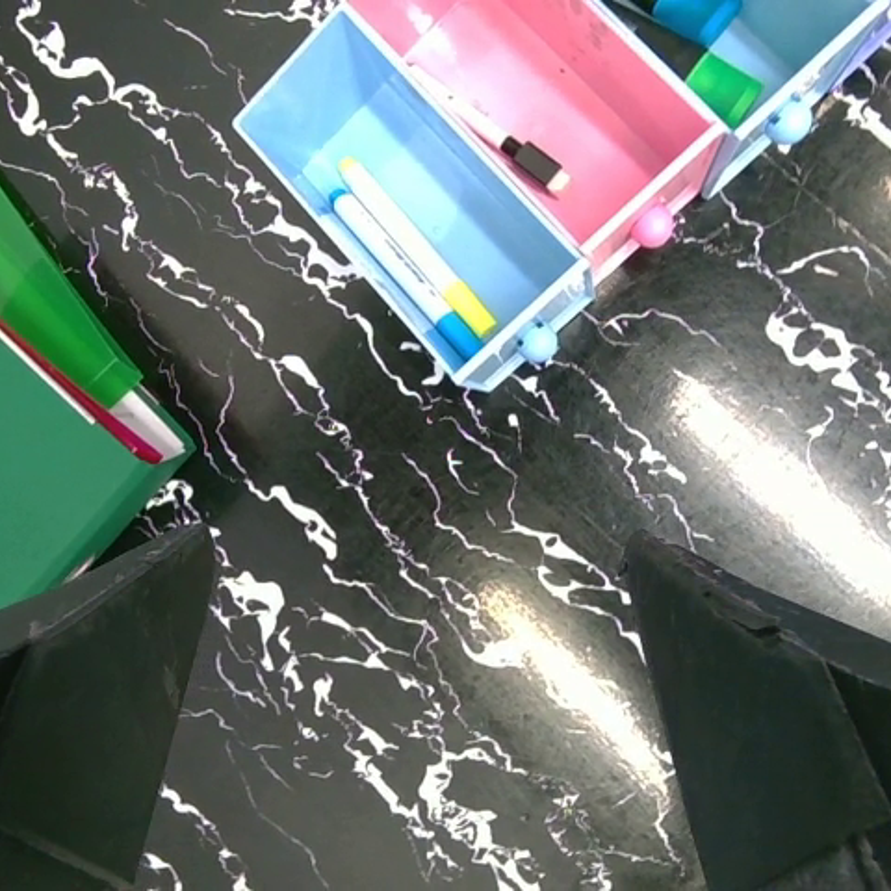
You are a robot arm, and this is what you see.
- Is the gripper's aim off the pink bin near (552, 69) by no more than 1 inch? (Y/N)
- N
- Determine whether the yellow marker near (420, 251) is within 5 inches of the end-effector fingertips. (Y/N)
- N
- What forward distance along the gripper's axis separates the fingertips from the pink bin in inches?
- roughly 12.3 inches
